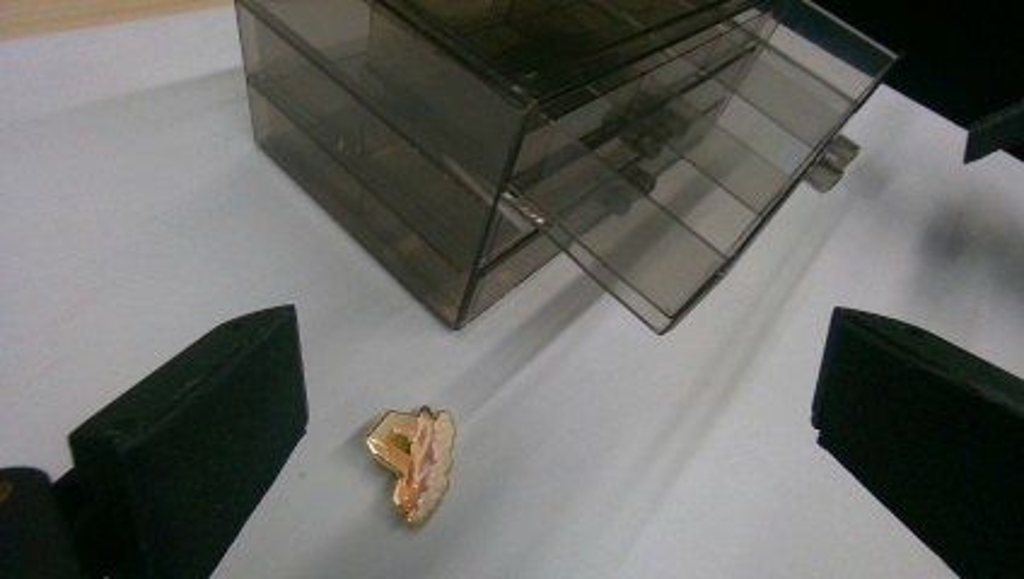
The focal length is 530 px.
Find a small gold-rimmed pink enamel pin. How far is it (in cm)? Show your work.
Pixel: (414, 461)
Endpoints: (401, 414), (441, 501)
Apparent size = √((441 - 401)² + (501 - 414)²) = 96 px
True size ≈ 3.1 cm
Distance = focal length × true size / apparent size = 530 × 3.1 / 96 = 17.1 cm
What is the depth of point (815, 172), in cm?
18.8
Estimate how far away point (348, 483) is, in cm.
16.8
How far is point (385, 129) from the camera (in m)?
0.17
